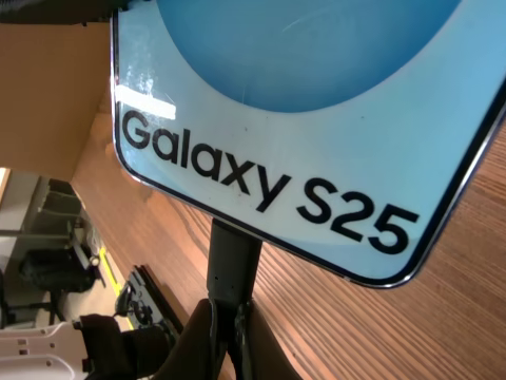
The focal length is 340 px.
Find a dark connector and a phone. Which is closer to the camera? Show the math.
Dark connector: pixel (234, 259), depth ≈ 8.4 cm
Phone: pixel (316, 117), depth ≈ 5.3 cm
Compare the depths: 5.3 < 8.4
Answer: phone
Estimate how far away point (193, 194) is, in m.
0.07
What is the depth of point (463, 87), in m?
0.04
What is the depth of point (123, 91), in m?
0.07
